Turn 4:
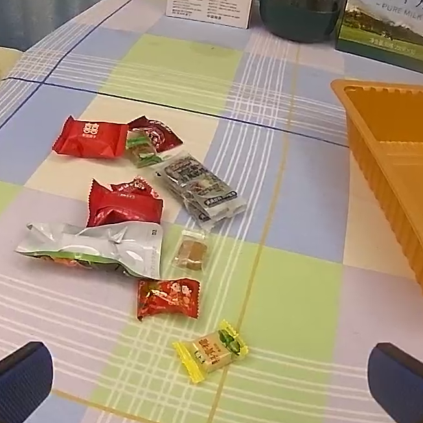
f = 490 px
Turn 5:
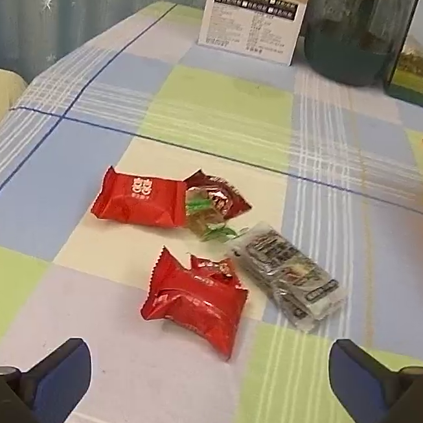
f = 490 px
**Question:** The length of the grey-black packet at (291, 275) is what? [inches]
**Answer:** 3.3 in

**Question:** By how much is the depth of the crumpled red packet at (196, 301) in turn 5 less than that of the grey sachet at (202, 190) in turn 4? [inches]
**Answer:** 5.3 in

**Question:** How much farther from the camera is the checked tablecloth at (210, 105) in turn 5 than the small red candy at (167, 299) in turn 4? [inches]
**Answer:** 6.8 in

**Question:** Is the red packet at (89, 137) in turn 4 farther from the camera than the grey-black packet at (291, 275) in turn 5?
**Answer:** yes

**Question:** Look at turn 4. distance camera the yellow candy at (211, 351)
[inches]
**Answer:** 12.5 in

